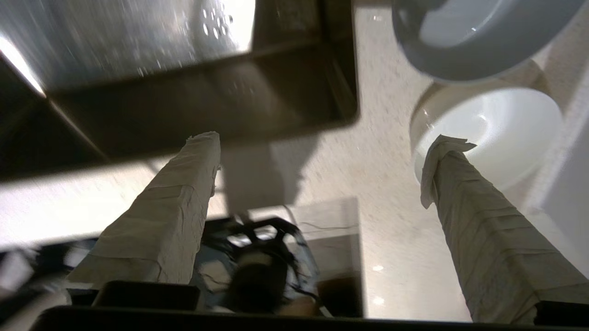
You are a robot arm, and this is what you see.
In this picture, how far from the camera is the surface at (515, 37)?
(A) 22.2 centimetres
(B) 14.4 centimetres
A
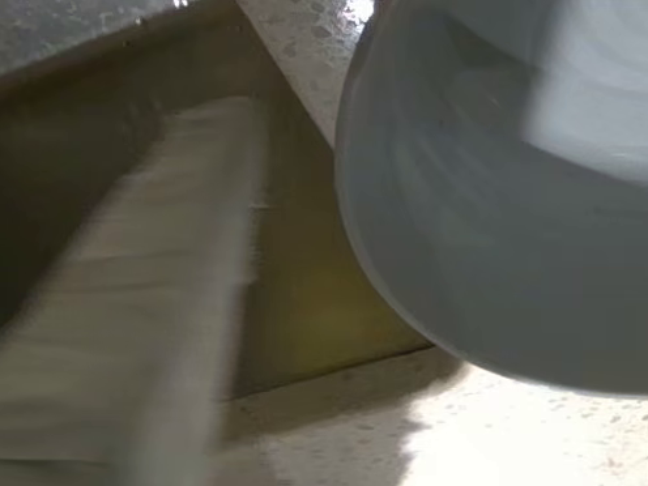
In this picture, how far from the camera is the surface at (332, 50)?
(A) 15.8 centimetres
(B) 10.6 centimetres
A
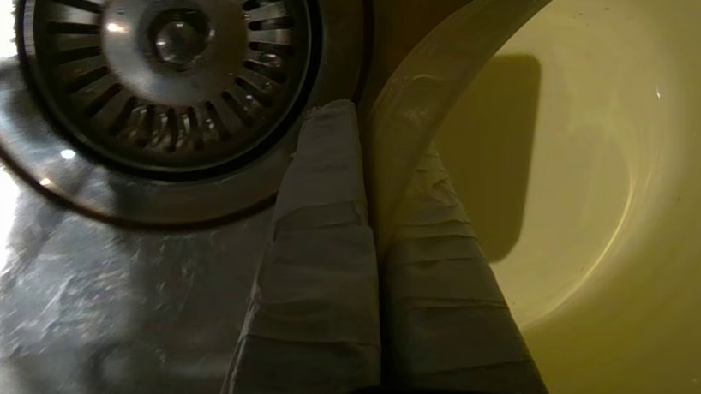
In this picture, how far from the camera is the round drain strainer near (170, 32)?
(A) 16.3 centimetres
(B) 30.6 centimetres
A
